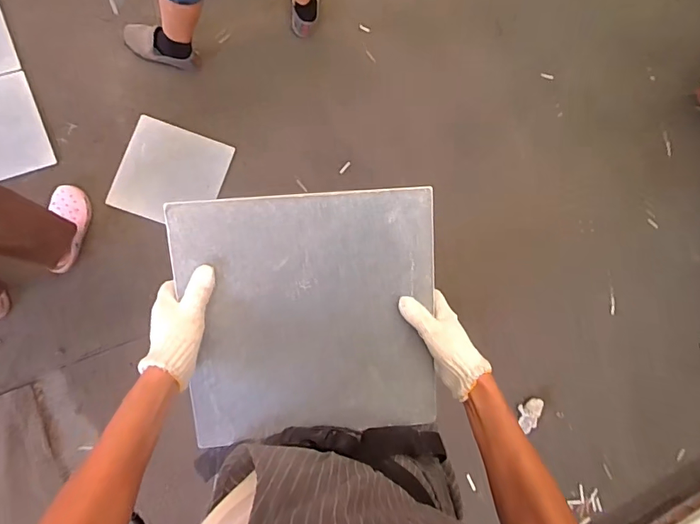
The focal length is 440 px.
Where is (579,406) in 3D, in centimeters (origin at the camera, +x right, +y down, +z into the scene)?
(76.6, 48.2, 146.2)

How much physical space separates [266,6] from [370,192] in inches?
47.38

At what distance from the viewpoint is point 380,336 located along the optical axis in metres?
0.537

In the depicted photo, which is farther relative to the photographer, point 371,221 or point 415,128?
point 415,128

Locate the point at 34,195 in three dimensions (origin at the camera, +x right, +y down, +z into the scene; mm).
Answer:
(-967, -205, 1340)

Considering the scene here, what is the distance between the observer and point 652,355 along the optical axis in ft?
4.739

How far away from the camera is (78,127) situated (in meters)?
1.372

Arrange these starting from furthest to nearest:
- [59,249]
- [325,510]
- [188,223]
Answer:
[59,249] > [188,223] > [325,510]

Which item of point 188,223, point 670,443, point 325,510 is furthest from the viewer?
point 670,443

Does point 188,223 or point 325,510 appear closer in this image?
point 325,510

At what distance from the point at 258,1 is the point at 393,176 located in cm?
70.5

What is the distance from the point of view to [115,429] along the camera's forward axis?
0.413 metres

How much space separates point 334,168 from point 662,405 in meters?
1.314

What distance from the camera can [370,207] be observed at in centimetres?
50.6

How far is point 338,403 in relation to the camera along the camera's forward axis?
543 mm

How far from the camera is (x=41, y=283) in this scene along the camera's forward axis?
4.263 ft

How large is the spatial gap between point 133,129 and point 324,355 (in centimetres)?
120.4

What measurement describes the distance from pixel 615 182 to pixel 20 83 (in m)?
1.953

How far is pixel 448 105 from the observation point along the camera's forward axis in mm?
1557

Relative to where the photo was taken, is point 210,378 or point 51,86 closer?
point 210,378

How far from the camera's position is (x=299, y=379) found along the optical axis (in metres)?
0.536

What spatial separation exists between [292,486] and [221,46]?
4.658 ft

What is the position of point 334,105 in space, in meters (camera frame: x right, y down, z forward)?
(-0.052, -0.533, 1.492)
